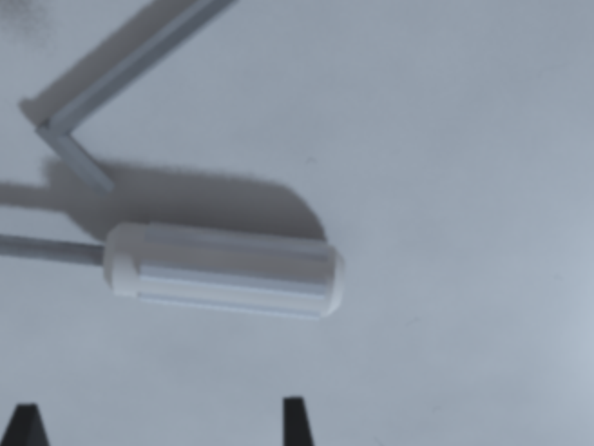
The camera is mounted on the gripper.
Question: How far away does the spot at pixel (383, 126) sit from the point where this was shot?
Answer: 7.6 inches.

Question: the camera and the screwdriver seen at (191, 265) less than 20 inches apart? True or false?
Answer: True.

Question: Taking depth into account, what's the distance between the hex key seen at (127, 78) and the spot at pixel (422, 2)?
Answer: 2.7 inches.

Question: How far apart, point to point, are the screwdriver seen at (191, 265) and the spot at pixel (133, 405)?
Answer: 3.0 inches.

Question: the camera and the hex key seen at (127, 78) more than 10 inches apart? True or false?
Answer: False.

Question: What's the camera depth reading for the spot at pixel (529, 17)?
Answer: 7.0 inches.

